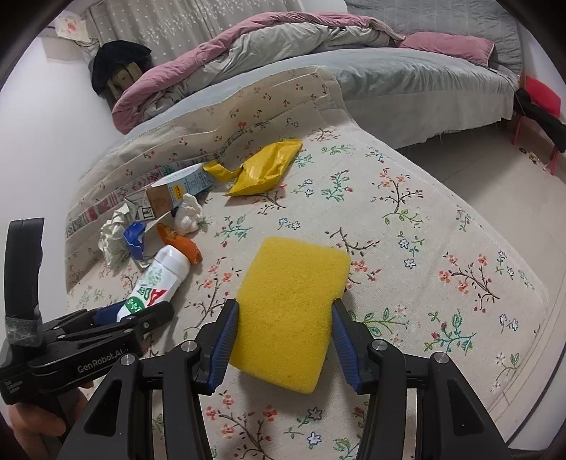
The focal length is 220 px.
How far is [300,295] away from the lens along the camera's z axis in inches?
4.71

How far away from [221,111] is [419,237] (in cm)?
27.3

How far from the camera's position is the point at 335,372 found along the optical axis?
122 mm

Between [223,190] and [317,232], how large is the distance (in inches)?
5.95

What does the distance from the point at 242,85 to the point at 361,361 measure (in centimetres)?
47.8

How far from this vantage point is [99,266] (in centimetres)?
27.3

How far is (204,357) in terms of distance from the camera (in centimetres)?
7.0

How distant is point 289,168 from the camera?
10.26 inches

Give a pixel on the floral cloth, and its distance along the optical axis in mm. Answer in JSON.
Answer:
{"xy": [425, 219], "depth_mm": 166}

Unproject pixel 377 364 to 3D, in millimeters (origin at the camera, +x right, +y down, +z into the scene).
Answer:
(34, 42, 67)

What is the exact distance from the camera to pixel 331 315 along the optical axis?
0.112m

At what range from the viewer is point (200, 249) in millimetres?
220

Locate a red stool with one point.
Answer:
[541, 96]

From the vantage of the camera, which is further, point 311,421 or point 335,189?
point 335,189

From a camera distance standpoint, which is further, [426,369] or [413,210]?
[413,210]

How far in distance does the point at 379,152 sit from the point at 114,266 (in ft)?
1.337

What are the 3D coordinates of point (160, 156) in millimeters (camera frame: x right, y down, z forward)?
(-180, -135, 260)

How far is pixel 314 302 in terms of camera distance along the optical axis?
0.383ft

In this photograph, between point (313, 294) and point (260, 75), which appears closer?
point (313, 294)

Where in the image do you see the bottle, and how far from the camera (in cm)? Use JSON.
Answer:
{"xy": [156, 283], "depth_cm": 17.6}

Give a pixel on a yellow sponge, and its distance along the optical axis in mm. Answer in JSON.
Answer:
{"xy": [290, 311], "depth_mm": 116}

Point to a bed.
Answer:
(407, 71)
